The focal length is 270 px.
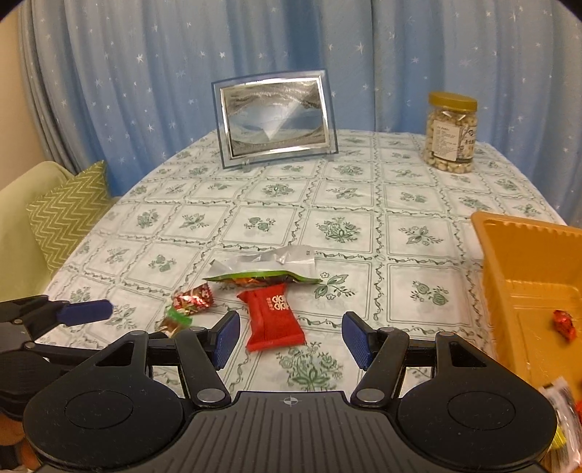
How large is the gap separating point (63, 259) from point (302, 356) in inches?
39.04

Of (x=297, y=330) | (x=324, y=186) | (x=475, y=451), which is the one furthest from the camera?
(x=324, y=186)

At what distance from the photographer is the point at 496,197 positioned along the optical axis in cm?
34.4

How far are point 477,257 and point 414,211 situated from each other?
4.28 inches

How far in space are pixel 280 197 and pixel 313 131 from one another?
17.6 cm

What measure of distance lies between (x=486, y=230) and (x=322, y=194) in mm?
236

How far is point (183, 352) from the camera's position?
77 mm

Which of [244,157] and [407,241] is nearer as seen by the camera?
[407,241]

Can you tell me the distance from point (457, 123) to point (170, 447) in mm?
519

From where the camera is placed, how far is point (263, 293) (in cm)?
23.2

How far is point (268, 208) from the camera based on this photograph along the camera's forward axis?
0.377 meters

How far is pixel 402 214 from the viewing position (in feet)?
1.093

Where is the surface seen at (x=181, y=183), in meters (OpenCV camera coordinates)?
(-0.206, -0.131, 0.482)

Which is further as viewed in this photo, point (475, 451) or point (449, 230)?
point (449, 230)

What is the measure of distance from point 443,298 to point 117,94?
1.181 metres

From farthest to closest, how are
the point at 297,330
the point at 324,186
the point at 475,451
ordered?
1. the point at 324,186
2. the point at 297,330
3. the point at 475,451

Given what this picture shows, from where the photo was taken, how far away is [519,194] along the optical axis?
1.117 feet

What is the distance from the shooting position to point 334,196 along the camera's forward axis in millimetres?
383

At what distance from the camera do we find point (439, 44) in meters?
0.473

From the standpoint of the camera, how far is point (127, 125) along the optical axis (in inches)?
34.22

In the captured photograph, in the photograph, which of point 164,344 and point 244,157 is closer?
point 164,344

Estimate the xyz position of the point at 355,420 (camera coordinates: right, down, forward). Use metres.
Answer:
(0.014, 0.035, 0.048)

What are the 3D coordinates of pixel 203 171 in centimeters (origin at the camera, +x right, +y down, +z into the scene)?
(-17.3, -16.1, 51.2)
